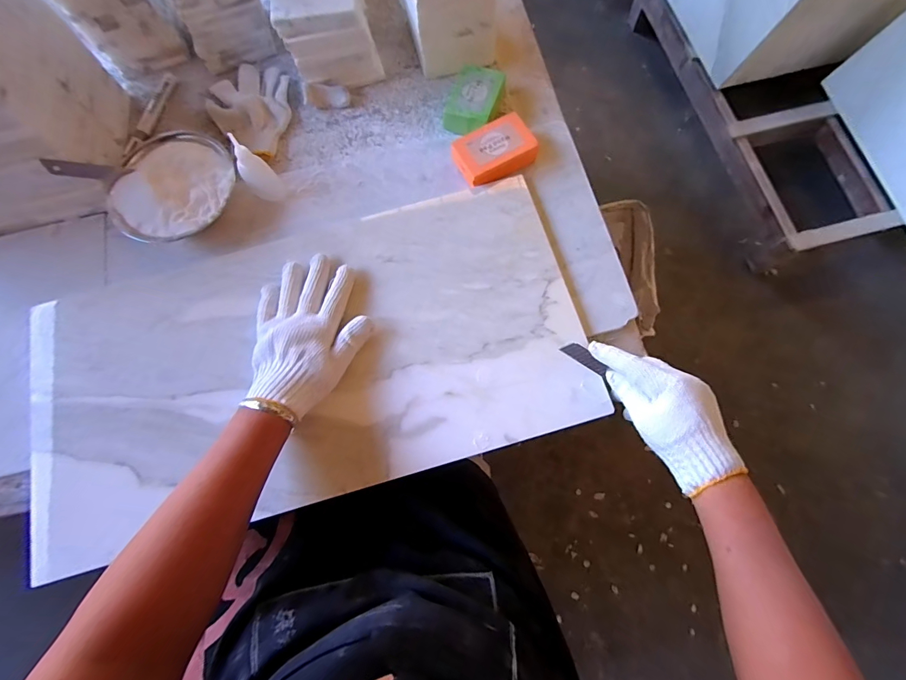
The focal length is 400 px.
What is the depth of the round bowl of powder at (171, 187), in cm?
49.2
